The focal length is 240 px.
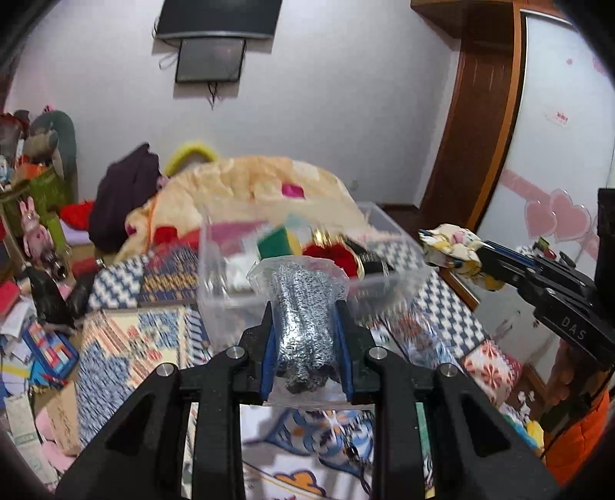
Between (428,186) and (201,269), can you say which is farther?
(428,186)

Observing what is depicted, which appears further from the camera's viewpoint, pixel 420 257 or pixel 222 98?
pixel 222 98

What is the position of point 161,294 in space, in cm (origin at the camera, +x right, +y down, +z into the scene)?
(-18.0, 5.7, 24.7)

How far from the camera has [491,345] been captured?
0.797ft

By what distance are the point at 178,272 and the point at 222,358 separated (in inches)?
9.96

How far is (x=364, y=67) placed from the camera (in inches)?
52.37

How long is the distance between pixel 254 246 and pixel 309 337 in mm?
250

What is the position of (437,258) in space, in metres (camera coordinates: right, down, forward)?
(0.093, 0.007, 0.152)

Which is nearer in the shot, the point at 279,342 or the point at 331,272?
the point at 279,342

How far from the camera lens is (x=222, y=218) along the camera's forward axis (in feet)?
0.965

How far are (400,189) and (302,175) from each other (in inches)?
65.30

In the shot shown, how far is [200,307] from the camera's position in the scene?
16.3 cm

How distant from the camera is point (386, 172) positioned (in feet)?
6.539

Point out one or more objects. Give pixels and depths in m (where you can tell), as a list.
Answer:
- clear bag (305, 323)
- patterned bed cover (131, 339): 0.188 m
- clear plastic bin (388, 277)
- green-yellow sponge (278, 241): 0.241 m

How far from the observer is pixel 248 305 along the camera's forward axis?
17.9 centimetres

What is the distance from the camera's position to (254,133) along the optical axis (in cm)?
139.6

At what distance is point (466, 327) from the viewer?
26.9 centimetres

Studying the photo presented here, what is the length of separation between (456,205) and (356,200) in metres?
0.951
